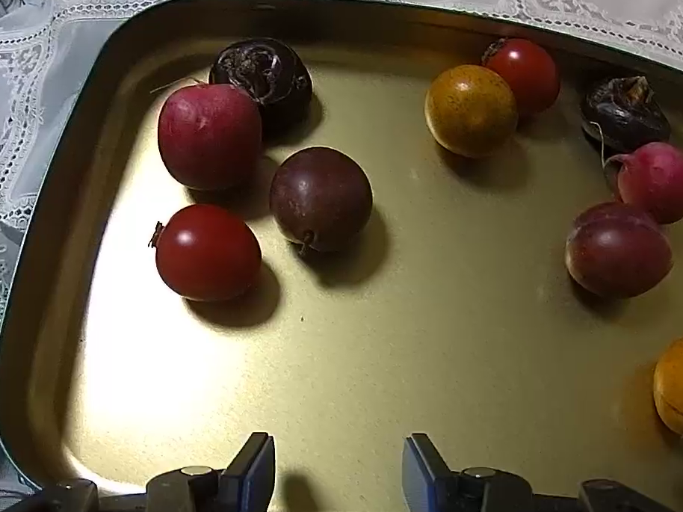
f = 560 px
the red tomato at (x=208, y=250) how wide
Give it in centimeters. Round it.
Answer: Around 4 centimeters, I'd say.
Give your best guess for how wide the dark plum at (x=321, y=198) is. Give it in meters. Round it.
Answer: I'd say 0.04 meters.
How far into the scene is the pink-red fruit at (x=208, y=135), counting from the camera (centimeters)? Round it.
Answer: Roughly 19 centimeters from the viewpoint.
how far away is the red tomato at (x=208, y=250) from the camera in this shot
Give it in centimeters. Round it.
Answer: The depth is 18 centimeters.
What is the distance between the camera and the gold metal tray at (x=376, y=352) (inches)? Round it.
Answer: 8 inches from the camera.
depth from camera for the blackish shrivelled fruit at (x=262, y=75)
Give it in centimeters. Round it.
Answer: 21 centimeters, roughly.
